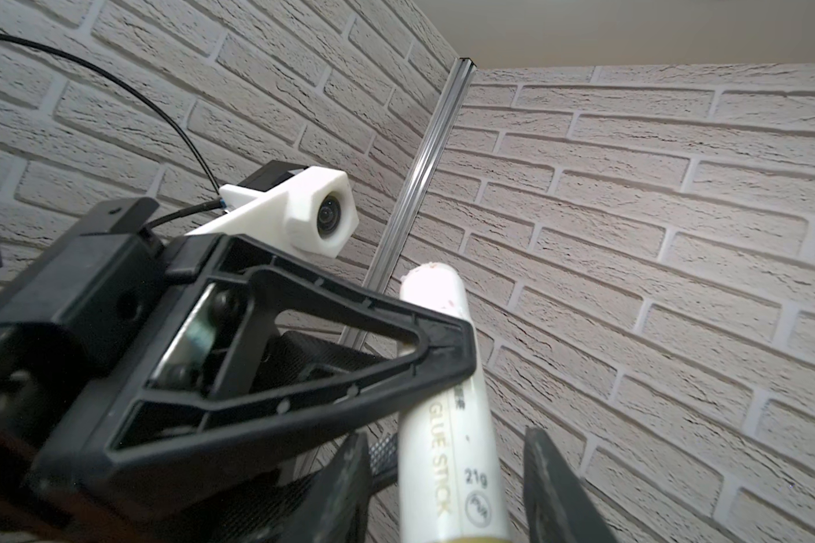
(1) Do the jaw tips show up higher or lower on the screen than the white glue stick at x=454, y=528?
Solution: higher
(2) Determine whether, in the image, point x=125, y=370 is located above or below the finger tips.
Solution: above
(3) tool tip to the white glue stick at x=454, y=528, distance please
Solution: approx. 1.5 cm
